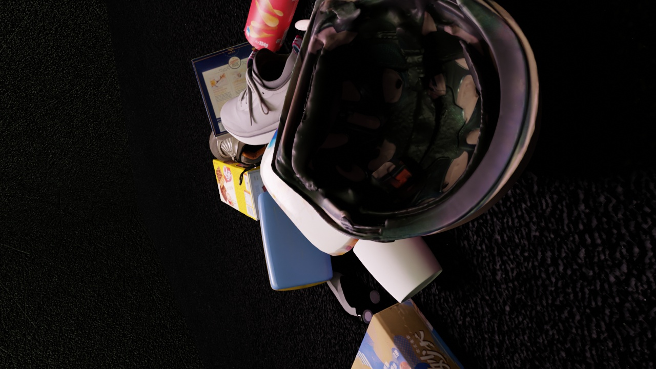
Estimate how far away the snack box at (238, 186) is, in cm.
107.4
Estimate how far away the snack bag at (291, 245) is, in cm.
81.0
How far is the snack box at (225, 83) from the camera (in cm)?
82.1
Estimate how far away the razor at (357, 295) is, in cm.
77.8
